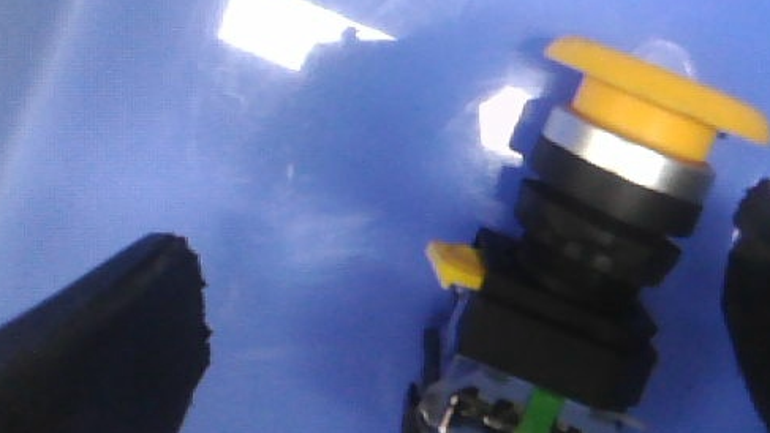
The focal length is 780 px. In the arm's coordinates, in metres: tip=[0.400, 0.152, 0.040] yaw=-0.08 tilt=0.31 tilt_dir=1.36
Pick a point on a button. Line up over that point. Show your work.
Button: at (538, 422)
Spot straight below the gripper: (460, 321)
Offset right in the picture ≈ 0.012 m
Offset up in the picture ≈ -0.015 m
Picture right, in the arm's axes = (cos(yaw), sin(yaw)) = (cos(-0.08), sin(-0.08)) = (0.997, -0.080)
Picture up, in the arm's axes = (-sin(yaw), cos(yaw)) = (0.080, 0.997)
Move = offset right × picture right + offset up × picture up = 0.012 × (0.997, -0.080) + (-0.015) × (0.080, 0.997) = (0.011, -0.016) m
New position = tip + move = (0.400, 0.152) + (0.011, -0.016) = (0.411, 0.136) m
Distance to move = √(0.011² + (-0.016)²) = 0.019 m
Lined up before moving (within 0.02 m)? 0.019 < 0.02, so yes
